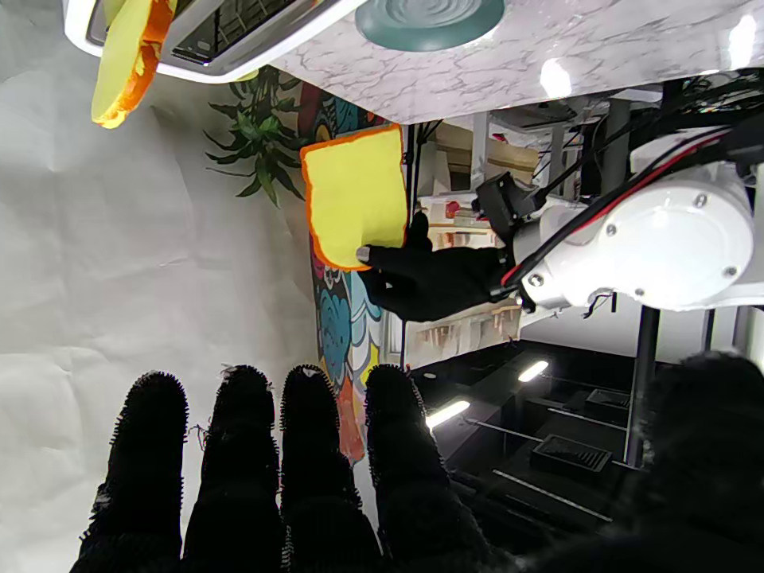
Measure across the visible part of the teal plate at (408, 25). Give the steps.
Physical size ≈ 17.6 cm
Edge pixels: (356, 25), (495, 25)
Size in pixels = 495 - 356 = 139 px
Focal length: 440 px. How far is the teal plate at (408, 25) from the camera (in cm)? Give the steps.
Depth = focal length × physical size / size in pixels = 440 × 17.6 / 139 = 55.7 cm
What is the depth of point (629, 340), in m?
4.662
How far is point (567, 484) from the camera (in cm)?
379.0
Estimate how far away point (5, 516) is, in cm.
62.3
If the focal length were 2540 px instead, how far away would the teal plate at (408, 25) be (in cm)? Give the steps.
Depth = focal length × physical size / size in pixels = 2540 × 17.6 / 139 = 321.6 cm
